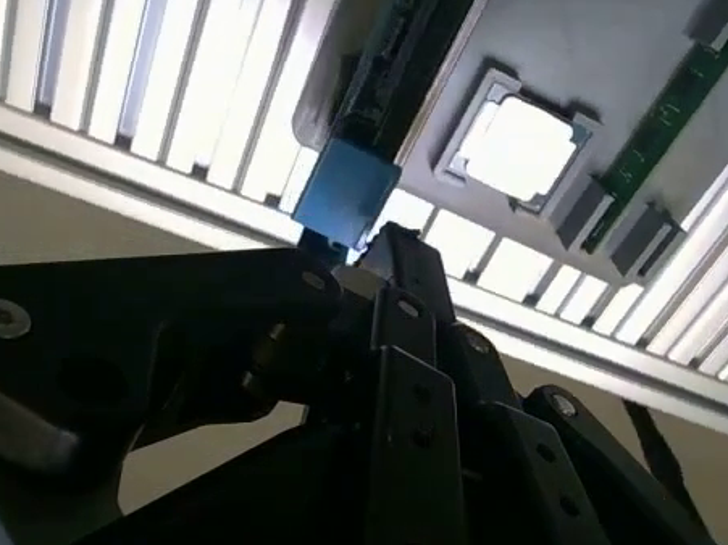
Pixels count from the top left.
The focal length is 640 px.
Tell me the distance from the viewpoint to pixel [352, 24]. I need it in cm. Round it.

29 centimetres

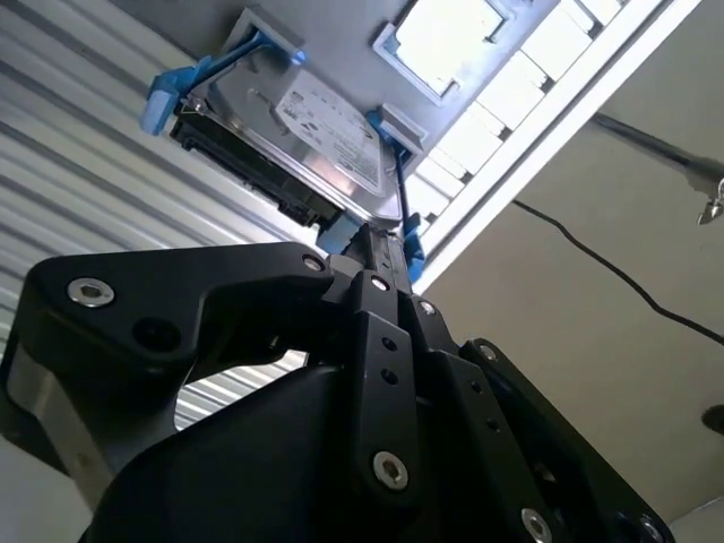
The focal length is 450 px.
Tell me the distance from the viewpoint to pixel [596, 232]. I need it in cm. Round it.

128 centimetres

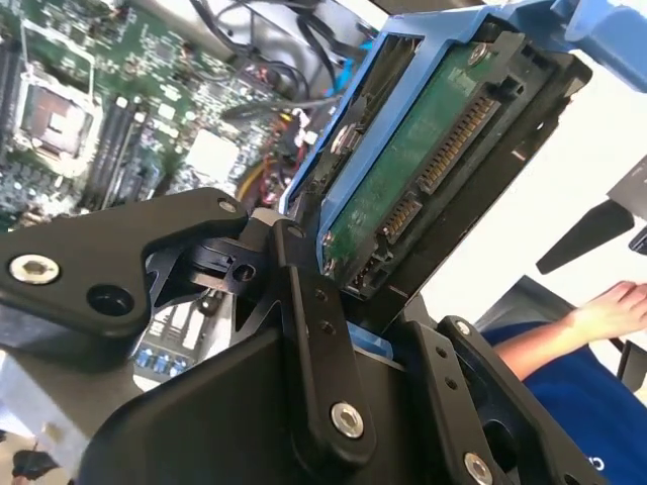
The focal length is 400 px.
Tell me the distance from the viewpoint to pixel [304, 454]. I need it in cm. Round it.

6 centimetres

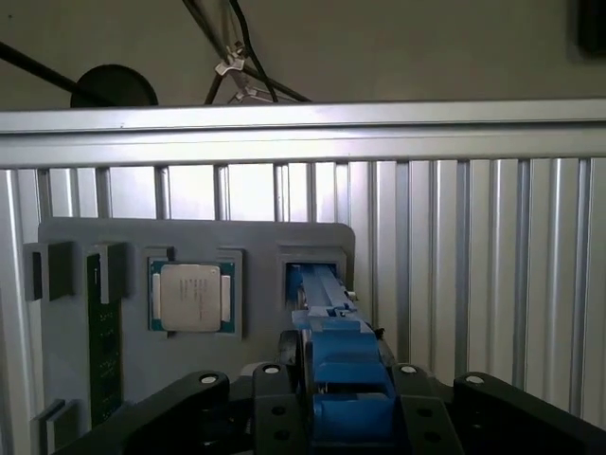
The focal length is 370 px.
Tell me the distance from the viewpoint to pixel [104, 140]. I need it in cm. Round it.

24 centimetres

